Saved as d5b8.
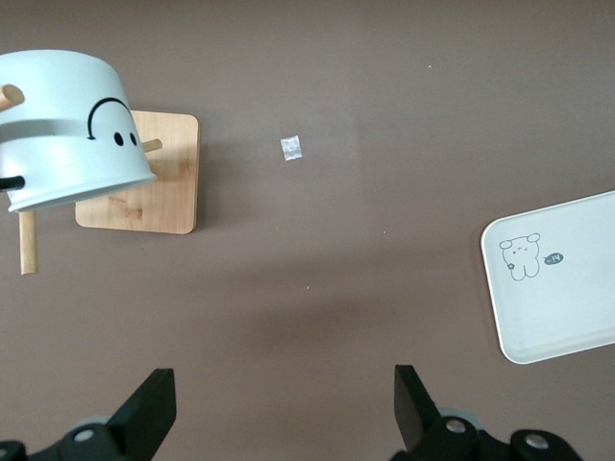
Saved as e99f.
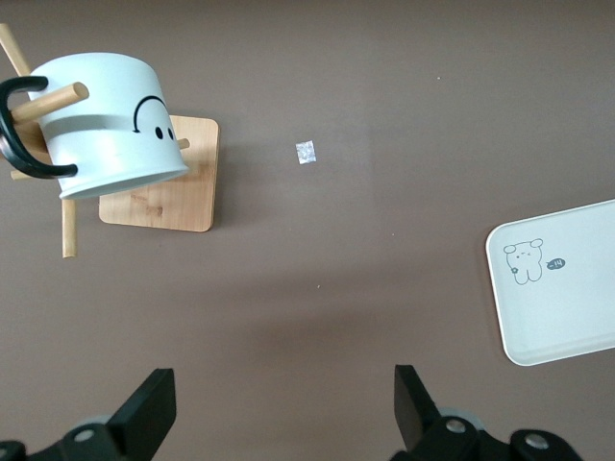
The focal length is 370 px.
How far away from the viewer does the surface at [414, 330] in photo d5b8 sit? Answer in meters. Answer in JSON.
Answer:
{"estimate_m": 0.540}
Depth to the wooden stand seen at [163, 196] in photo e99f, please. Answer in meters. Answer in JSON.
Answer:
{"estimate_m": 0.531}
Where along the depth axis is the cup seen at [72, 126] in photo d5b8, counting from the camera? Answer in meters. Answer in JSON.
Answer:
{"estimate_m": 0.227}
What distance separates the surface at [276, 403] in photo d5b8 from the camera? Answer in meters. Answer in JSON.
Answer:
{"estimate_m": 0.548}
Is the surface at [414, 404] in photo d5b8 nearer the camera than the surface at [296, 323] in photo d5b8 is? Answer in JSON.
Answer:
{"estimate": true}
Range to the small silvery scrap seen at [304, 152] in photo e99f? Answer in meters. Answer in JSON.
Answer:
{"estimate_m": 0.538}
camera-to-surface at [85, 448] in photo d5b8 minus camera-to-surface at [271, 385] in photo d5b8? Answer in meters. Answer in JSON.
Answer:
{"estimate_m": -0.448}
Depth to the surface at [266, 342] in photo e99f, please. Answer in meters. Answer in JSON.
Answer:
{"estimate_m": 0.557}
